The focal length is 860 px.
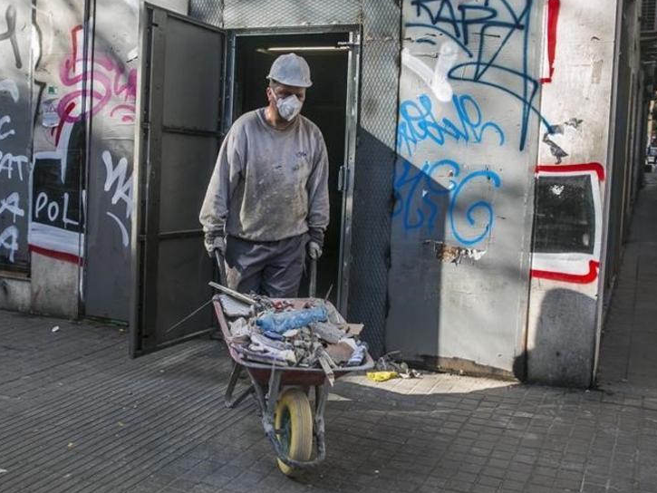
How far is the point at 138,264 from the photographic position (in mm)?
5833

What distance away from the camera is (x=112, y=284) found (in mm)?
7516

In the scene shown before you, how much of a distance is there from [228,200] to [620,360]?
3752 millimetres

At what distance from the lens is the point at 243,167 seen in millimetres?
5262

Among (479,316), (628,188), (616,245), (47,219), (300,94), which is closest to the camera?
(300,94)

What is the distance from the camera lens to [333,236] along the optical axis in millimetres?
8431

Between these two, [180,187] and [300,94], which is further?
[180,187]

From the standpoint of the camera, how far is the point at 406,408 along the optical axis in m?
5.64

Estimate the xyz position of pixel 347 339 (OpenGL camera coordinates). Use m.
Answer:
(0.10, -0.48, -4.45)

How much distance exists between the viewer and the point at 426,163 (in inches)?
253

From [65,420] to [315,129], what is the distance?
2386 mm

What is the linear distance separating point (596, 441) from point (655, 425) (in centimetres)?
58

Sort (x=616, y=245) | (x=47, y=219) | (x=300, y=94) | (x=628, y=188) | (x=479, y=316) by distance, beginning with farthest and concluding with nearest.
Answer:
(x=628, y=188) → (x=616, y=245) → (x=47, y=219) → (x=479, y=316) → (x=300, y=94)

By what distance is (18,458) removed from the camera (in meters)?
4.51

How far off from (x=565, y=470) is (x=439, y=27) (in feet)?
10.8

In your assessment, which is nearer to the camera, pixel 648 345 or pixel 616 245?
pixel 648 345

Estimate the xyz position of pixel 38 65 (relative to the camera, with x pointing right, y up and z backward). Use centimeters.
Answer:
(-265, 166, -774)

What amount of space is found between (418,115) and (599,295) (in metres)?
1.82

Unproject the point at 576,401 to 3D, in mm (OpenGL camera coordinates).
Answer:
(1669, -1041, -5921)

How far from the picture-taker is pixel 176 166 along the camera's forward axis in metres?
6.31

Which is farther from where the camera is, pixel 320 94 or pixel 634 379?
pixel 320 94

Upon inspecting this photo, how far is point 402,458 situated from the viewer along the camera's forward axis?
4771 millimetres

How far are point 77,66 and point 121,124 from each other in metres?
0.72
